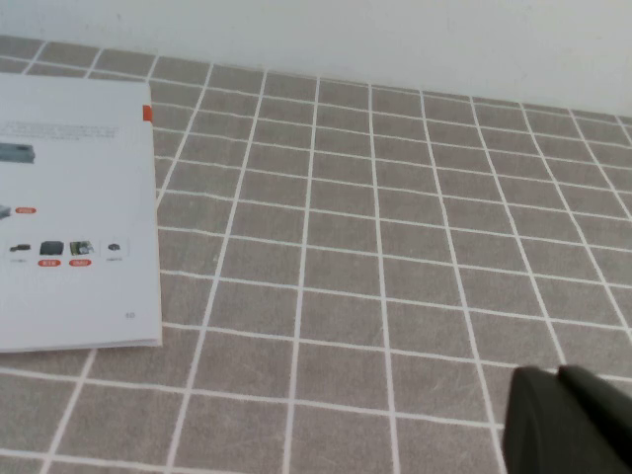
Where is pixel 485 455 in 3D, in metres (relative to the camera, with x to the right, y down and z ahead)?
(0.080, 0.094, 0.275)

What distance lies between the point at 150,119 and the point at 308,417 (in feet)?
0.942

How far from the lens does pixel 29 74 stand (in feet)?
1.625

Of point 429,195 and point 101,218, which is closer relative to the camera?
point 101,218

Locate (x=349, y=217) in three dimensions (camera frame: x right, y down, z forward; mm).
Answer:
(26, -24, 404)

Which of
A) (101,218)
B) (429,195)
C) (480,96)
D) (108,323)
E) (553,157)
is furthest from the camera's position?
(480,96)

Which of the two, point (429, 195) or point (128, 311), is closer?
point (128, 311)

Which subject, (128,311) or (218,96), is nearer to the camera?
(128,311)

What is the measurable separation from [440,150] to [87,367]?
328 millimetres

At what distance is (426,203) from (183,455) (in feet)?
0.827

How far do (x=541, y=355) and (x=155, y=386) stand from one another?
0.673 ft

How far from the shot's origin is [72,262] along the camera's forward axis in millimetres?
334

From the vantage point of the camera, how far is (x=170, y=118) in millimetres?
473

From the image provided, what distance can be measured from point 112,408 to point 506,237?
0.275 m

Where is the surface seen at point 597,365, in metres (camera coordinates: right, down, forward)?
(0.157, 0.062, 0.328)

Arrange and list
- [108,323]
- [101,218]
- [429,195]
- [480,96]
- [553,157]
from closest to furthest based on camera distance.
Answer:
1. [108,323]
2. [101,218]
3. [429,195]
4. [553,157]
5. [480,96]

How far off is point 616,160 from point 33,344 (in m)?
0.471

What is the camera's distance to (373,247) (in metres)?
0.382

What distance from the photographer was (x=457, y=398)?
0.979 feet

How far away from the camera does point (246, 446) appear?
263 mm

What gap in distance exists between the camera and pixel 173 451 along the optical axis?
0.257m

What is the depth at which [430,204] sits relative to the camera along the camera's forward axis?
0.428m

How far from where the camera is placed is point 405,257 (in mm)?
379
